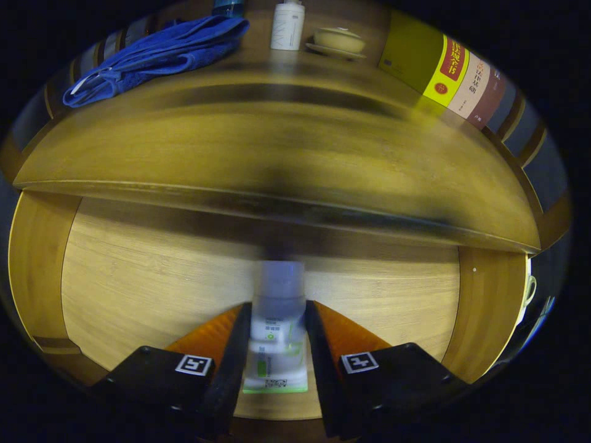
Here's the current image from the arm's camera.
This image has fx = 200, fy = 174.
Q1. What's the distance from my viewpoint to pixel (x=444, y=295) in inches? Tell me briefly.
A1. Looking through the camera, pixel (x=444, y=295) is about 6.5 inches away.

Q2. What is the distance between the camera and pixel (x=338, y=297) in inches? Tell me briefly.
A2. The distance from the camera to pixel (x=338, y=297) is 5.7 inches.

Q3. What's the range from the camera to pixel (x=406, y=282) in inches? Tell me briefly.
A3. The depth at pixel (x=406, y=282) is 6.3 inches.

